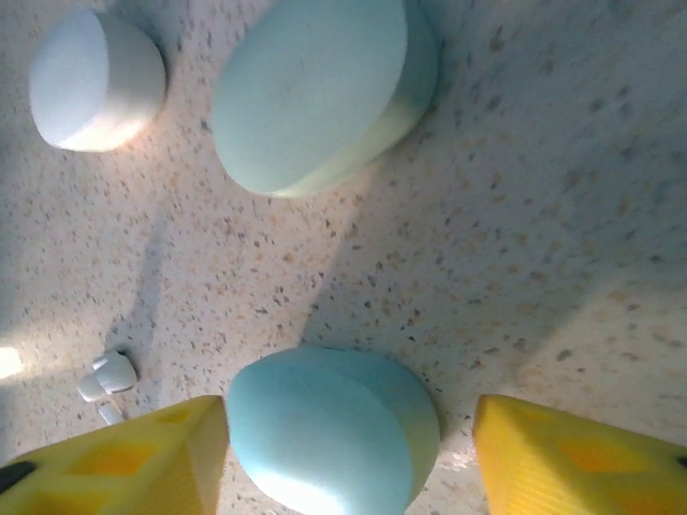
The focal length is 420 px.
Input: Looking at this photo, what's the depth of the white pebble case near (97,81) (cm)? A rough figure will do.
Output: 14
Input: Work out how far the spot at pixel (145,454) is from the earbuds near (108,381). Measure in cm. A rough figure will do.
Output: 13
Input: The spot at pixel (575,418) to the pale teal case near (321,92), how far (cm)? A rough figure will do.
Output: 8
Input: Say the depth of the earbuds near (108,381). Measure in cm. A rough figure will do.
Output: 18
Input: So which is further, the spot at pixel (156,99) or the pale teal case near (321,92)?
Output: spot at pixel (156,99)
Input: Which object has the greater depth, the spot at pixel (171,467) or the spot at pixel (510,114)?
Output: spot at pixel (510,114)
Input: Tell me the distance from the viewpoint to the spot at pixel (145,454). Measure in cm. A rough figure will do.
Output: 7
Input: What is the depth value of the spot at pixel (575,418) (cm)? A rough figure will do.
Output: 8
